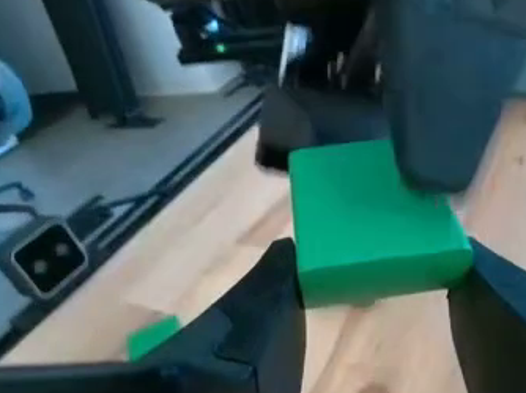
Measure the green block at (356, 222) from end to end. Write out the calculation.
Physical span ≈ 2.9 cm
Edges: (295, 230), (452, 211)
Span in pixels = √((452 − 295)² + (230 − 211)²) = 158 px
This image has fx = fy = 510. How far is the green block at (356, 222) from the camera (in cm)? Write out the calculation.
Depth = focal length × physical span ÷ span in pixels = 510 × 2.9 ÷ 158 = 9.4 cm
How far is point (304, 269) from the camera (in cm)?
8.8
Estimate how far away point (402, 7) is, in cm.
9.3
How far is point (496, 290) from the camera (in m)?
0.080
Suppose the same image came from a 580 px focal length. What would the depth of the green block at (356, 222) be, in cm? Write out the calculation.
Depth = focal length × physical span ÷ span in pixels = 580 × 2.9 ÷ 158 = 10.6 cm
